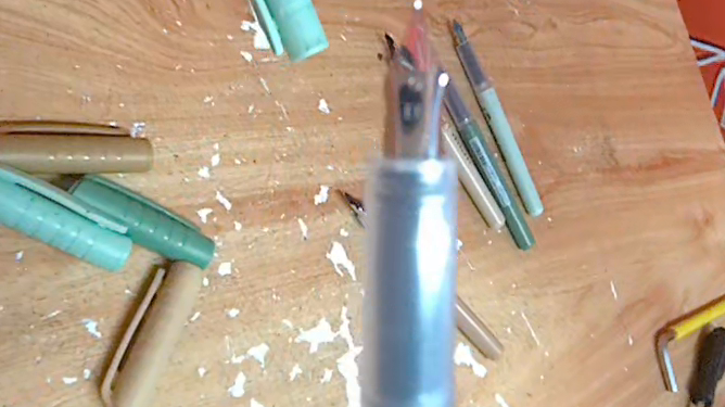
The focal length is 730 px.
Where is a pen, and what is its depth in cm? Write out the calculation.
Pixel: (469, 60)
Edges: (453, 20), (540, 215)
Size in pixels = sqrt((540 - 453)**2 + (215 - 20)**2) = 214 px
Physical size ~ 12.7 cm
Depth = focal length * physical size / size in pixels = 730 * 12.7 / 214 = 43.3 cm
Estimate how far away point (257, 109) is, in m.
0.34
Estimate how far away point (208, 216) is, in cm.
30.6
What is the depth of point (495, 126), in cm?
45.6
